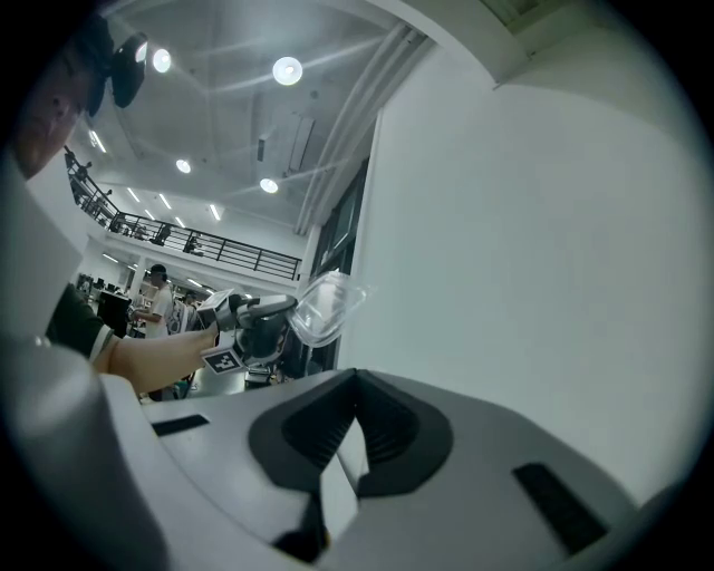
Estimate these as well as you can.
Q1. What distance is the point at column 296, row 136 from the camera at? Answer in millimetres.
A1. 2962 millimetres.

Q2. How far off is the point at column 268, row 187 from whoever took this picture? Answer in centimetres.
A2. 415.1 centimetres.

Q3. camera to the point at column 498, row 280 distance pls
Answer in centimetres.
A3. 33.2 centimetres.

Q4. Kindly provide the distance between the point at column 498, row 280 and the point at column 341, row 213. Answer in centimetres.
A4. 394.2 centimetres.

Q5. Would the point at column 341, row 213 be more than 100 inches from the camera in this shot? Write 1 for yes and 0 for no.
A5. 1

